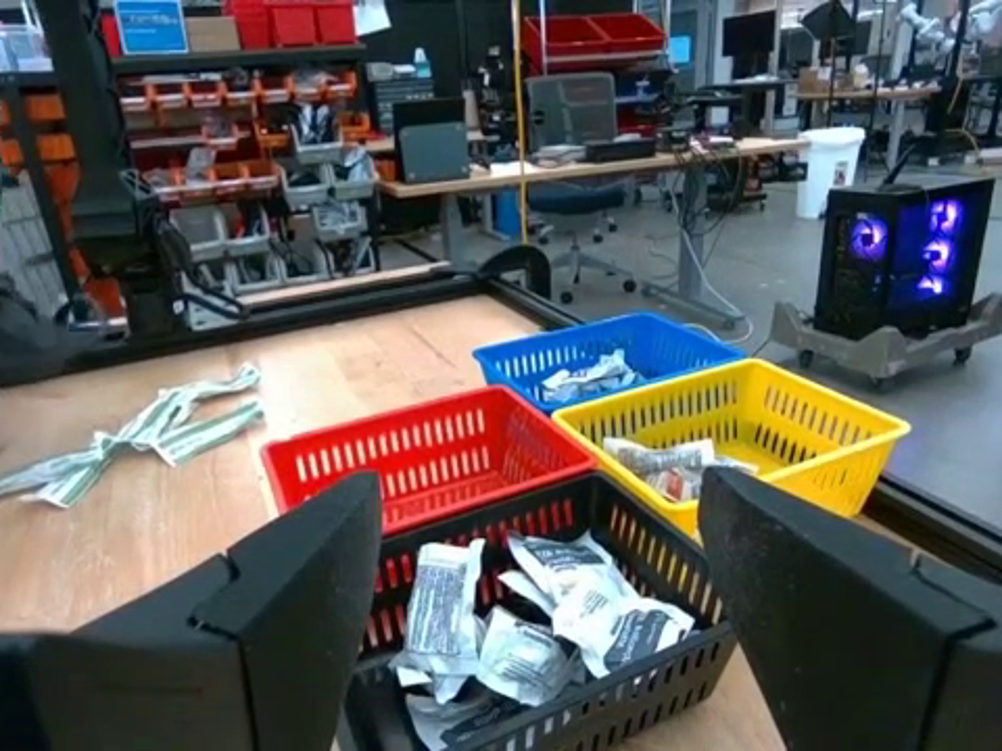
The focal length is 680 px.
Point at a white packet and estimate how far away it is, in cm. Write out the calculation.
Pixel: (527, 668)
Edge pixels: (485, 644), (569, 681)
Span in the image = √((569 - 485)² + (681 - 644)²) = 92 px
Physical span ≈ 3.4 cm
Distance from the camera = focal length × physical span / span in the image = 680 × 3.4 / 92 = 25.1 cm
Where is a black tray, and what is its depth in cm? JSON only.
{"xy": [610, 708], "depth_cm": 23.8}
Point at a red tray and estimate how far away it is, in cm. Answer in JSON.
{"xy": [462, 449], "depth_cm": 42.2}
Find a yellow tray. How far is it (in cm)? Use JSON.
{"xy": [815, 439], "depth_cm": 38.8}
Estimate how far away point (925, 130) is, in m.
4.700
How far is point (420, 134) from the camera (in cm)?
232.3
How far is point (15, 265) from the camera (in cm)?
246.7
